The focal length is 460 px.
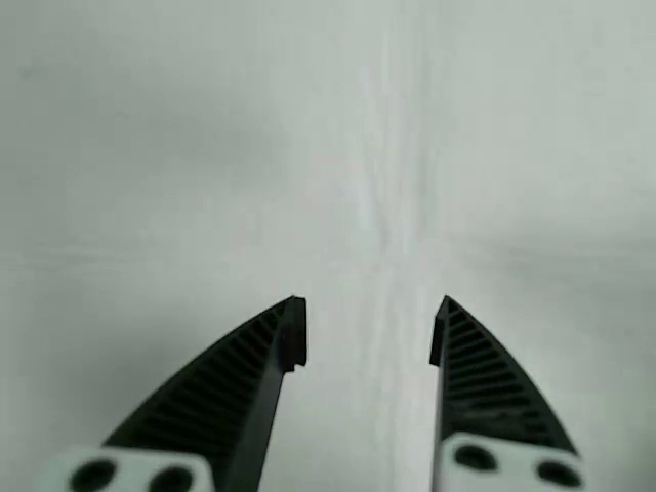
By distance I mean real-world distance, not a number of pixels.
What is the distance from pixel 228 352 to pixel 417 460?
0.554ft

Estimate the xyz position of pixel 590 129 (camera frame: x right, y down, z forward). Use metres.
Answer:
(0.110, -0.049, 0.195)

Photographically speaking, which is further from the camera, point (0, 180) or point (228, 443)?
point (0, 180)

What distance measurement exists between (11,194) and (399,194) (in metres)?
0.183

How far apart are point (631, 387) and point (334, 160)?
174mm

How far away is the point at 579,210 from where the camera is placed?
202mm

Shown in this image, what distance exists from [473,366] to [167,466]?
0.206ft

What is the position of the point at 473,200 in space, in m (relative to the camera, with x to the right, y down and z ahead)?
(0.064, -0.020, 0.205)

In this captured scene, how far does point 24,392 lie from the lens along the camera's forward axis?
24.6cm

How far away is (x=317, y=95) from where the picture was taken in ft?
0.657

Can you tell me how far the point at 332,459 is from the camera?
239 millimetres

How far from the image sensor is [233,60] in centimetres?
20.0

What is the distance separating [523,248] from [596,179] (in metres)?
0.041

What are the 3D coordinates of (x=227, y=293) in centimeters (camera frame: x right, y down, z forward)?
(-4.9, 2.3, 22.4)

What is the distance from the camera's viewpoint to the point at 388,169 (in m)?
0.205

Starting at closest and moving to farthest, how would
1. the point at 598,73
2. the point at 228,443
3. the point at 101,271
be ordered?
the point at 228,443 → the point at 598,73 → the point at 101,271

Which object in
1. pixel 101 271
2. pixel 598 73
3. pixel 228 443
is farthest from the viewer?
pixel 101 271

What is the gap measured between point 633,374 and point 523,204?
9.7cm

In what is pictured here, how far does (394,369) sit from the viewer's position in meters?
0.225

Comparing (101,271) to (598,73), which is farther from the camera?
(101,271)

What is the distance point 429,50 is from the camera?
0.193 meters

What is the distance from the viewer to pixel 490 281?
21.2 centimetres

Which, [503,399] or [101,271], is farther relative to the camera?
[101,271]
